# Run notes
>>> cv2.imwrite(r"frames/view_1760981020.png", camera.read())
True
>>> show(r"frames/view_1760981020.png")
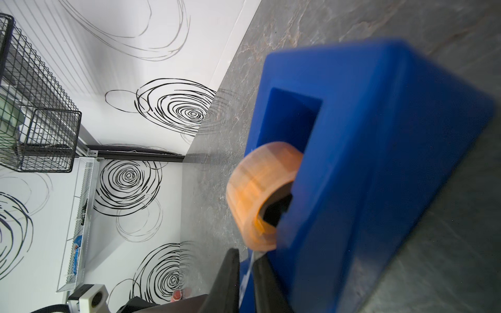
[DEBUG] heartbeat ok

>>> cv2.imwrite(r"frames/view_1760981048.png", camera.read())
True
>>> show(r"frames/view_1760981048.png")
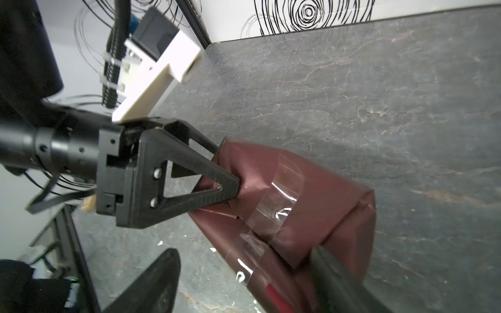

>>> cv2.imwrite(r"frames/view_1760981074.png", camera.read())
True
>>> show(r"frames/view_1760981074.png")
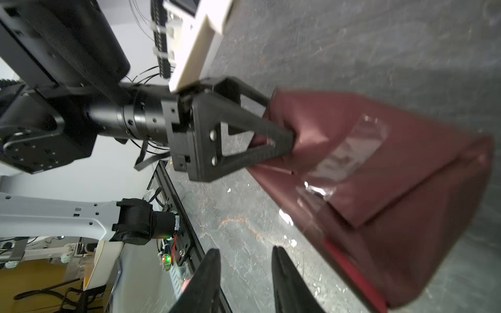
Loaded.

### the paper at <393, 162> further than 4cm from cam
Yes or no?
yes

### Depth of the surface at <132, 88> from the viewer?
16.6cm

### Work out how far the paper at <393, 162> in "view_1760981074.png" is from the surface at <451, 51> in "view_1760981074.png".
20.5cm

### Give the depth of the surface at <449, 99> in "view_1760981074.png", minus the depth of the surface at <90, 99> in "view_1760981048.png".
-34.5cm

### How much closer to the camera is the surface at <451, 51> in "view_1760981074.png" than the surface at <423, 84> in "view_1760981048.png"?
7.3cm

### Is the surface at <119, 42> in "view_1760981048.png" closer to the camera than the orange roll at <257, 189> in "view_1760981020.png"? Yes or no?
no

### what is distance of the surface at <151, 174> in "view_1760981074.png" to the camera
71.4cm

